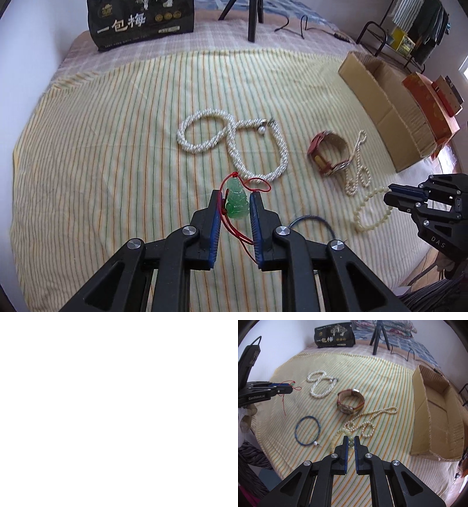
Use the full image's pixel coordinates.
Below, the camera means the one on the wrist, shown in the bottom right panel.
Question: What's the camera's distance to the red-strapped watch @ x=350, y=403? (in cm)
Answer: 19.9 centimetres.

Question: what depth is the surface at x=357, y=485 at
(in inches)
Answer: 4.9 inches.

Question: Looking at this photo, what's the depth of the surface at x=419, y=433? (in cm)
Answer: 12.7 centimetres.

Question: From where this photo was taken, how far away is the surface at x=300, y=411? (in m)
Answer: 0.202 metres.

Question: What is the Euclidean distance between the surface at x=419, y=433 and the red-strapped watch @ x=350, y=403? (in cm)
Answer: 15.9 centimetres.

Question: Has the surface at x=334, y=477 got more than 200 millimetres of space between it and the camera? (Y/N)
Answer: N.

